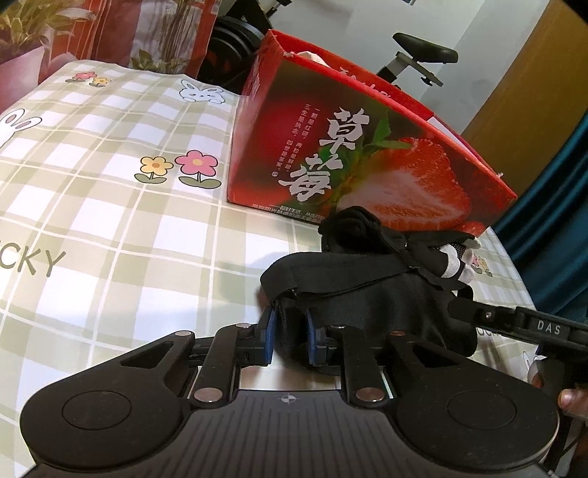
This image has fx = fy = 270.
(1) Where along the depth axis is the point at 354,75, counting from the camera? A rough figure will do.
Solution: 33cm
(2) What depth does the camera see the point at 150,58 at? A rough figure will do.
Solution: 52cm
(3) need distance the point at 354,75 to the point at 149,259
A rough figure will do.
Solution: 36cm
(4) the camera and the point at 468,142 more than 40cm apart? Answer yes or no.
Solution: Yes
